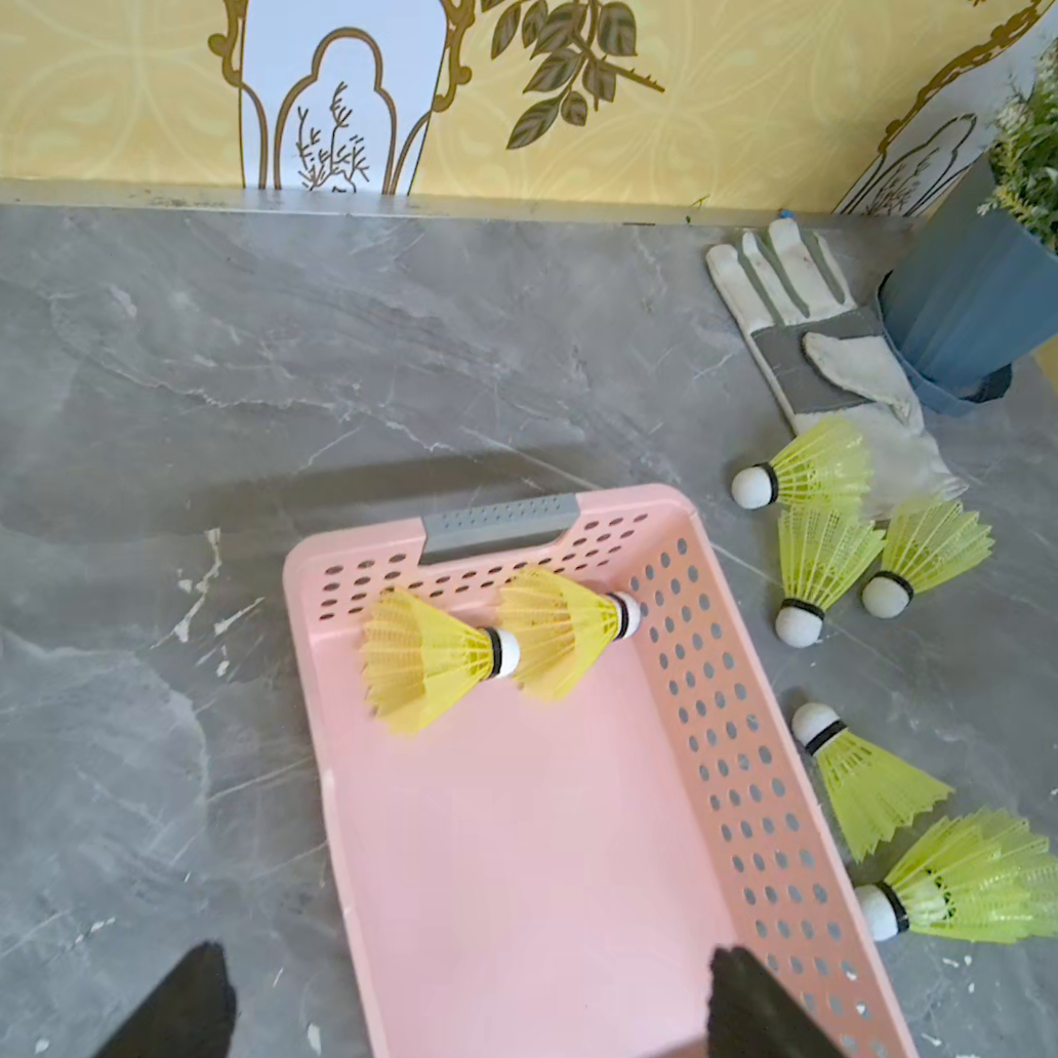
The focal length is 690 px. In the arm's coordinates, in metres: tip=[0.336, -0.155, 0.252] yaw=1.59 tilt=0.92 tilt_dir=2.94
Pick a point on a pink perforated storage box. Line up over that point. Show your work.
Pink perforated storage box: pixel (558, 848)
Going straight down, the gripper lands at: (308, 944)
Error right in the image ≈ 0.123 m
Error up in the image ≈ 0.042 m
Image right, in the arm's axes = (cos(yaw), sin(yaw)) = (cos(1.59), sin(1.59)) = (-0.019, 1.000)
Image up, in the arm's axes = (-sin(yaw), cos(yaw)) = (-1.000, -0.019)
Move = error right * image right + error up * image up = 0.123 * (-0.019, 1.000) + 0.042 * (-1.000, -0.019) = (-0.044, 0.122) m
Goal = tip + move = (0.336, -0.155) + (-0.044, 0.122) = (0.292, -0.033) m
Length of the move = sqrt((-0.044)^2 + 0.122^2) = 0.130 m
Already lined up (within 0.02 m)? 0.130 >= 0.02, so no
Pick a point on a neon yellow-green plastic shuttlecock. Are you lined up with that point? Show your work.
Neon yellow-green plastic shuttlecock: pixel (886, 791)
Going straight down, the gripper lands at: (308, 944)
Error right in the image ≈ 0.302 m
Error up in the image ≈ 0.069 m
Image right, in the arm's axes = (cos(yaw), sin(yaw)) = (cos(1.59), sin(1.59)) = (-0.019, 1.000)
Image up, in the arm's axes = (-sin(yaw), cos(yaw)) = (-1.000, -0.019)
Move = error right * image right + error up * image up = 0.302 * (-0.019, 1.000) + 0.069 * (-1.000, -0.019) = (-0.075, 0.301) m
Goal = tip + move = (0.336, -0.155) + (-0.075, 0.301) = (0.261, 0.146) m
Length of the move = sqrt((-0.075)^2 + 0.301^2) = 0.310 m
Lined up (within 0.02 m)? 0.310 >= 0.02, so no
